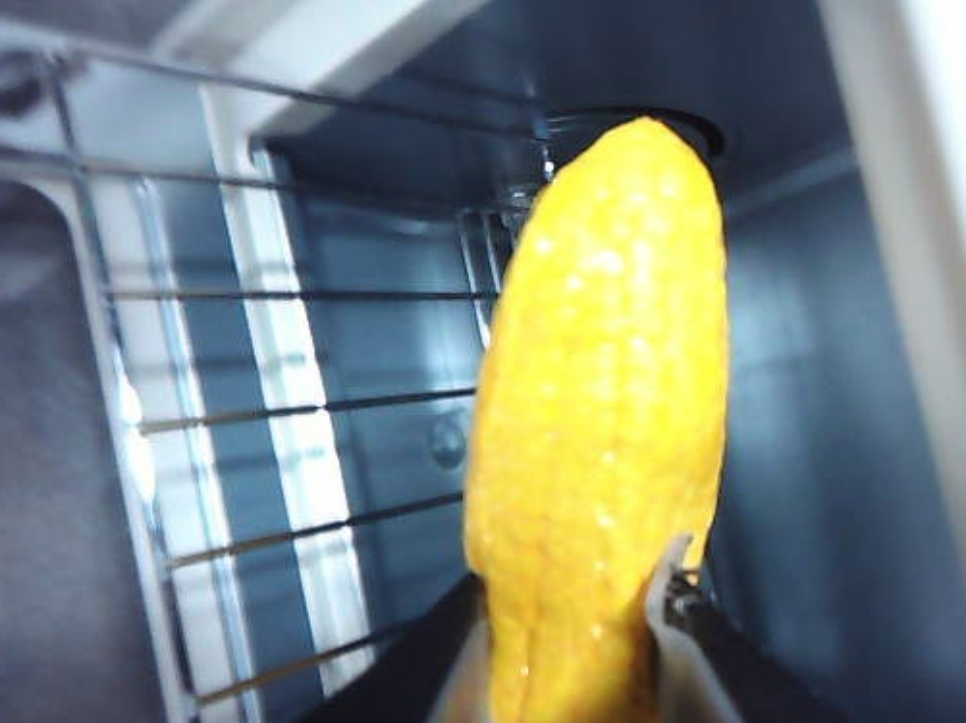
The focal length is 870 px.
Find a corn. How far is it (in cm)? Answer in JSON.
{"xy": [596, 436], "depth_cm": 11.5}
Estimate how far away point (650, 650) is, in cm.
12.2
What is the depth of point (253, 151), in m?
0.22
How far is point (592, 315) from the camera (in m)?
0.12
